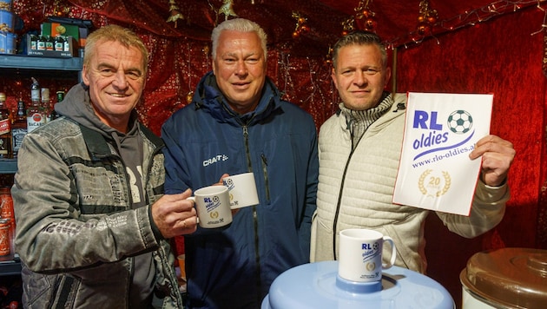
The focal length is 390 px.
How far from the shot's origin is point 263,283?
1.76 meters

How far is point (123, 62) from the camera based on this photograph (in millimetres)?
1565

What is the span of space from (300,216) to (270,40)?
209cm

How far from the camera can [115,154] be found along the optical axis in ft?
4.90

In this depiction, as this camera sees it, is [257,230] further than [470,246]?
No

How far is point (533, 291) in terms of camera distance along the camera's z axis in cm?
93

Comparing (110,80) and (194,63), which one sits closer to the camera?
(110,80)

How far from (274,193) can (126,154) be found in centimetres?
68

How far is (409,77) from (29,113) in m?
2.63

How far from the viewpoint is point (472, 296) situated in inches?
41.4

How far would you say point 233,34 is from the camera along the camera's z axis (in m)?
1.91

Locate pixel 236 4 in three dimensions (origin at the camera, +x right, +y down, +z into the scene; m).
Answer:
(-0.30, -1.23, 3.16)

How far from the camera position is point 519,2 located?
6.12 feet

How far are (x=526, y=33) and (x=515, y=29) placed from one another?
0.25 ft

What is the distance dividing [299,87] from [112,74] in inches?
97.0

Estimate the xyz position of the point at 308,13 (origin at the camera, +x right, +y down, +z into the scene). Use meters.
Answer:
(0.30, -1.20, 3.28)

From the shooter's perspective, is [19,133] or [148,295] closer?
[148,295]

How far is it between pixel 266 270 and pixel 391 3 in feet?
6.24

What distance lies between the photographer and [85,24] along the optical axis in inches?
95.4

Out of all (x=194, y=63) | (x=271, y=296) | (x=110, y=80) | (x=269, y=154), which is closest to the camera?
(x=271, y=296)

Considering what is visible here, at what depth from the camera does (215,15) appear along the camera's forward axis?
3246 millimetres

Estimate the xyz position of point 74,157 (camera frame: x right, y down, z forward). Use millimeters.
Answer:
(-717, 11, 1387)

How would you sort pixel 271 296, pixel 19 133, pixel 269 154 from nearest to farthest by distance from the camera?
1. pixel 271 296
2. pixel 269 154
3. pixel 19 133
